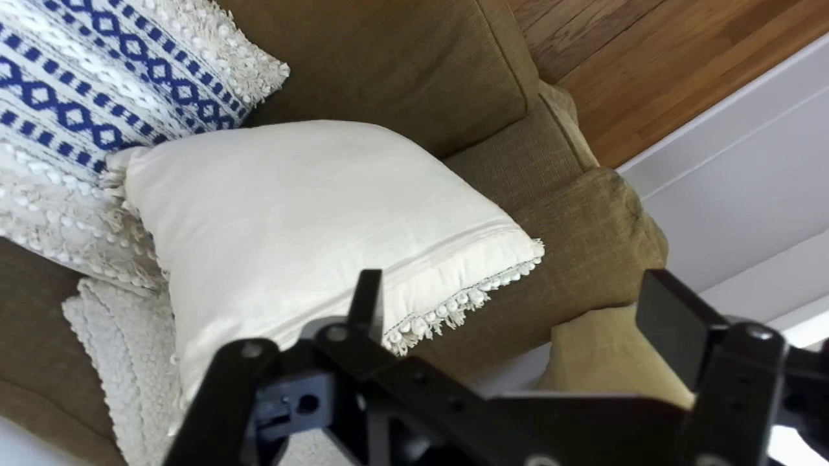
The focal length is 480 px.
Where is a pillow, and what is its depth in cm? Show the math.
Pixel: (315, 201)
Edge pixels: (167, 272), (495, 205)
Size in pixels = √((495 − 167)² + (272 − 205)²) = 335 px
True size ≈ 41.9 cm
Distance = focal length × true size / size in pixels = 480 × 41.9 / 335 = 60.0 cm
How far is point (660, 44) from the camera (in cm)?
120.1
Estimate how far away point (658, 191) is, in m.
1.25
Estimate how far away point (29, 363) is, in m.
0.67
